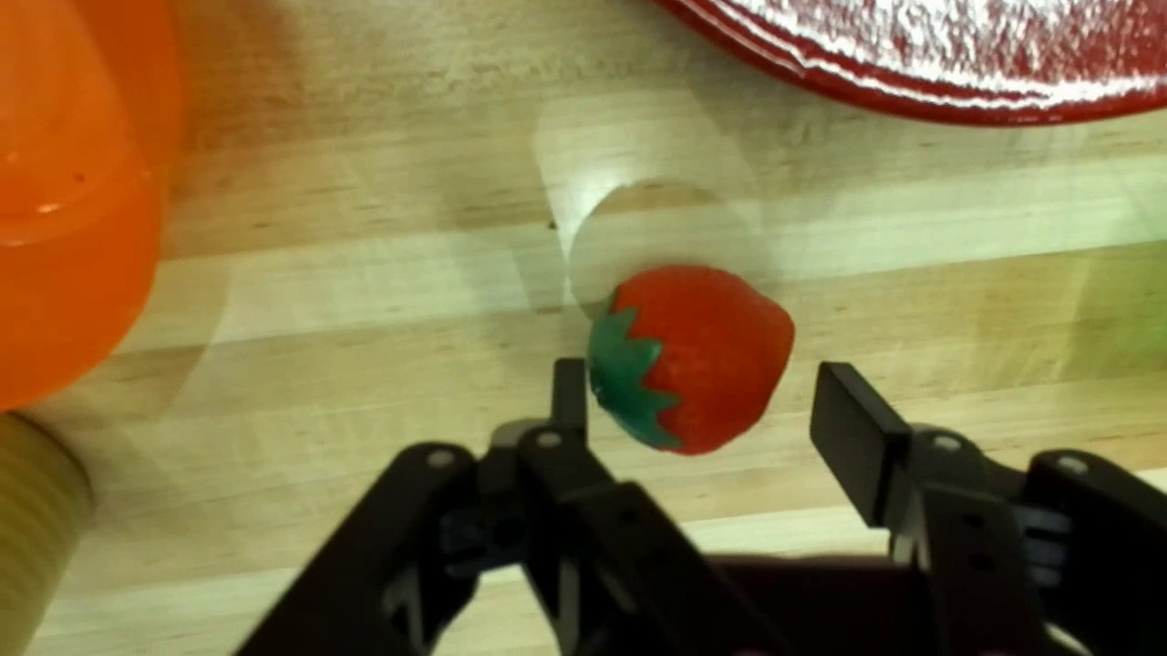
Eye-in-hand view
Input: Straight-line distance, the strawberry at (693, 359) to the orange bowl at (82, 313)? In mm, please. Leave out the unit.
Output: 122
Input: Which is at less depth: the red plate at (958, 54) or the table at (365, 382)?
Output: red plate
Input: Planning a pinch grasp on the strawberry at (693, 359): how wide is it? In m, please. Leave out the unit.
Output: 0.044
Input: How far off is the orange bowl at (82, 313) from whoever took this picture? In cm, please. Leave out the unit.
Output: 12.9
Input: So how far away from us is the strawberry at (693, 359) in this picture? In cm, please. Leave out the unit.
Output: 14.5
